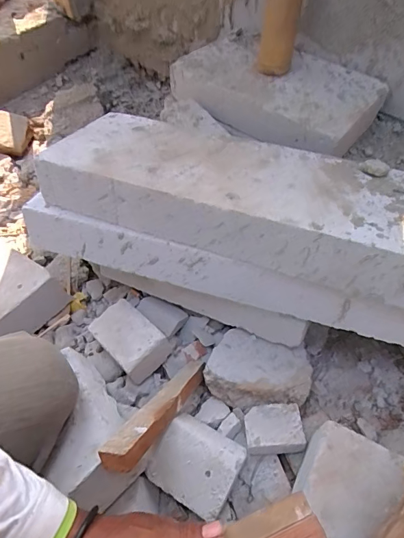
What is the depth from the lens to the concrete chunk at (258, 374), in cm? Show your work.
Edge pixels: (203, 370), (312, 370)
Actual span across the view ≈ 16.5 cm
Span in pixels = 312 - 203 = 109 px
Focal length ≈ 390 px
Depth = focal length · actual span / span in pixels = 390 · 16.5 / 109 = 59.0 cm
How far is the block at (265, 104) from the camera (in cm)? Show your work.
Edge pixels: (175, 62), (369, 126)
Actual span across the view ≈ 40.9 cm
Span in pixels = √((369 - 175)² + (126 - 62)²) = 204 px
Depth = focal length · actual span / span in pixels = 390 · 40.9 / 204 = 78.2 cm
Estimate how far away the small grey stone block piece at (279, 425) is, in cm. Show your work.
Edge pixels: (245, 428), (303, 428)
Actual span across the view ≈ 7.9 cm
Span in pixels = 303 - 245 = 58 px
Depth = focal length · actual span / span in pixels = 390 · 7.9 / 58 = 53.1 cm
